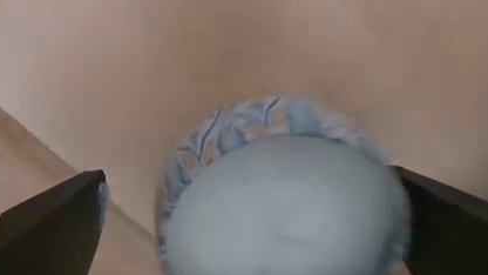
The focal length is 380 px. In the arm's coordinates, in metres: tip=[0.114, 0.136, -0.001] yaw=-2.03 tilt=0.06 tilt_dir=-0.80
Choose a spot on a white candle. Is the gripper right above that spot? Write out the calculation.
White candle: pixel (279, 215)
Going straight down, the gripper lands at: (248, 179)
Offset right in the image ≈ 0.005 m
Offset up in the image ≈ 0.004 m
Image right, in the arm's axes = (cos(yaw), sin(yaw)) = (cos(-2.03), sin(-2.03)) = (-0.443, -0.896)
Image up, in the arm's axes = (-sin(yaw), cos(yaw)) = (0.896, -0.443)
Move = offset right * image right + offset up * image up = 0.005 * (-0.443, -0.896) + 0.004 * (0.896, -0.443) = (0.001, -0.006) m
Goal = tip + move = (0.114, 0.136) + (0.001, -0.006) = (0.115, 0.130) m
Distance to move = sqrt(0.001^2 + (-0.006)^2) = 0.006 m
Lined up (within 0.02 m)? 0.006 < 0.02, so yes
